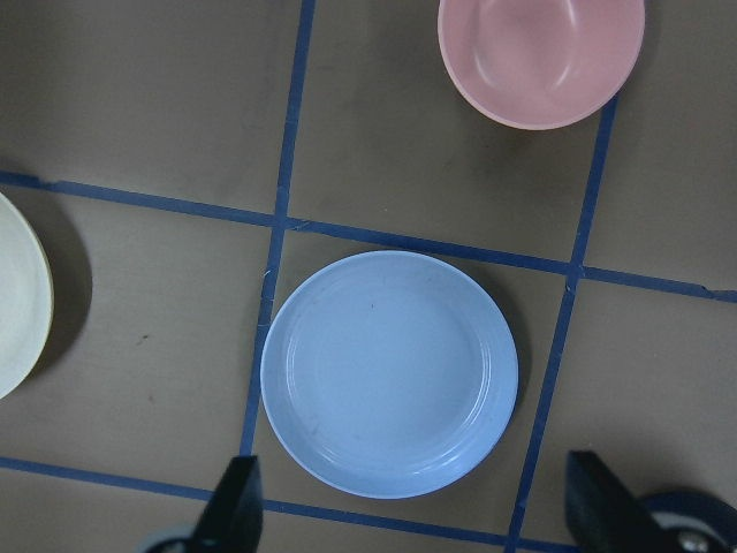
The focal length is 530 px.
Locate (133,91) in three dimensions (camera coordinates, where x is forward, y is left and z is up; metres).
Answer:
(0.410, 0.187, 0.140)

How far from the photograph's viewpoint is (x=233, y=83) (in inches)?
16.10

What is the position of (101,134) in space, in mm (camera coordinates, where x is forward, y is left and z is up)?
(414, 213, 108)

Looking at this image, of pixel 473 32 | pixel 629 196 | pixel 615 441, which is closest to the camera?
pixel 473 32

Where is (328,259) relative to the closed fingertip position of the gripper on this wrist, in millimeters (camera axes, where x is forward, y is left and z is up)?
(269, 48, 71)

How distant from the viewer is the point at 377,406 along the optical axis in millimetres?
443

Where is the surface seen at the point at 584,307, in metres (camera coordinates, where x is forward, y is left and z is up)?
(0.432, -0.170, -0.028)

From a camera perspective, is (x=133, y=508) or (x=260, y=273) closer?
(x=260, y=273)

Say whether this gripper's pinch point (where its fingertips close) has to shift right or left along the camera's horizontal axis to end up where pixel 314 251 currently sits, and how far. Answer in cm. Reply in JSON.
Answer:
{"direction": "left", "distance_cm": 5.9}

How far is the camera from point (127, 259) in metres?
0.428

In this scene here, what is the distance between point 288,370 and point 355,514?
0.143 meters

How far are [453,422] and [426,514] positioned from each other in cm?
8.8

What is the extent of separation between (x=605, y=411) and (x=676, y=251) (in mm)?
143

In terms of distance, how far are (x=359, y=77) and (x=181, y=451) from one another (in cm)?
34.1

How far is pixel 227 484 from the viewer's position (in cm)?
12.9

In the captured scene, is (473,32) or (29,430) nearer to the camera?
(473,32)

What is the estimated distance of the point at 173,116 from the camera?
1.354ft

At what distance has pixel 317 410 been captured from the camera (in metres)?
0.442

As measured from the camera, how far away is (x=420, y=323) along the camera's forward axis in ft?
1.419

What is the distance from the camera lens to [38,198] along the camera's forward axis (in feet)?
1.380

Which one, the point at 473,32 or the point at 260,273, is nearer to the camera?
the point at 473,32

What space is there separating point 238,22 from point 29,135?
0.613ft

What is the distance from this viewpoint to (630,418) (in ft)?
1.461

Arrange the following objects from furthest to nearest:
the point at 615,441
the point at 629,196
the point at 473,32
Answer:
the point at 615,441, the point at 629,196, the point at 473,32

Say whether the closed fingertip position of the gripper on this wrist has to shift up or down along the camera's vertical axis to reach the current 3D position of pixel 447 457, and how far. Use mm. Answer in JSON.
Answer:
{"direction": "down", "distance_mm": 95}

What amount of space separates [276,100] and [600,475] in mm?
359

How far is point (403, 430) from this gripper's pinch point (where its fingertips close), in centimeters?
29.6
